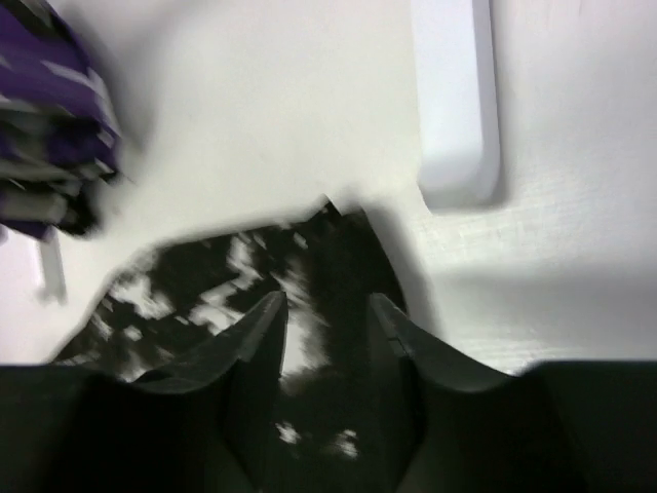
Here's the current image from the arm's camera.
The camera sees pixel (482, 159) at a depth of 17cm.
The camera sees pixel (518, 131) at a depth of 18cm.
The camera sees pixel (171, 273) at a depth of 30cm.
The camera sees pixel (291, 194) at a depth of 26cm.
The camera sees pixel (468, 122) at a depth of 18cm.
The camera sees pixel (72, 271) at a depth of 46cm.
